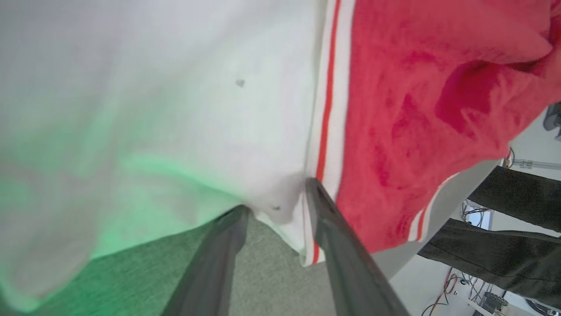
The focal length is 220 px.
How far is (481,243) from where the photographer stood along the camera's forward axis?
0.649 meters

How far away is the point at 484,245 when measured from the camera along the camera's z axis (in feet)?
2.108
